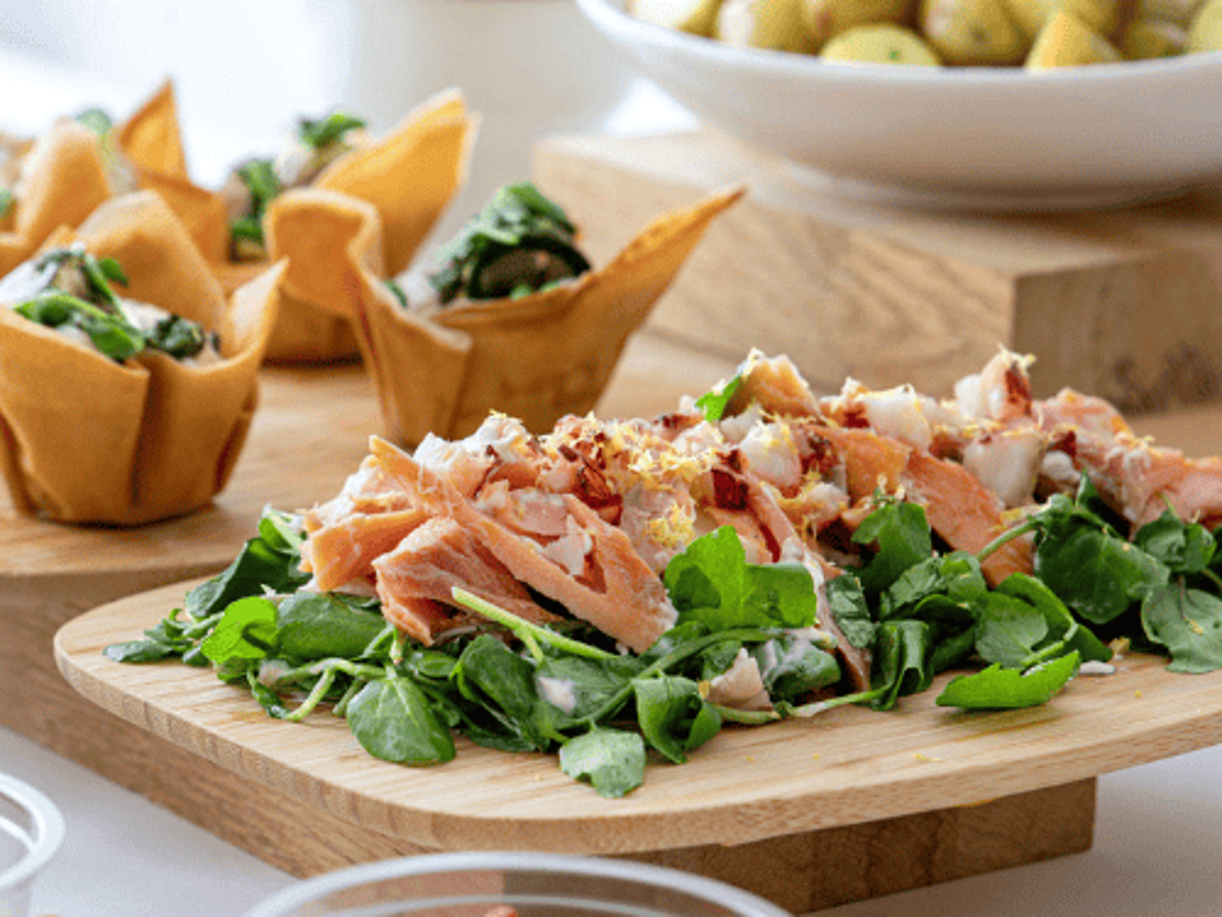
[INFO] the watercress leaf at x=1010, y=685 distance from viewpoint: 59.6 cm
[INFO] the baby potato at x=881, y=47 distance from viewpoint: 83.1 cm
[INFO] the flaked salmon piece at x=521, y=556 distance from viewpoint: 59.7 cm
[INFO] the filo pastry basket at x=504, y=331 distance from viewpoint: 75.7 cm
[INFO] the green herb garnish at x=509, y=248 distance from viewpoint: 76.4 cm
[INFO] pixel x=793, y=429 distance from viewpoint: 64.1 cm
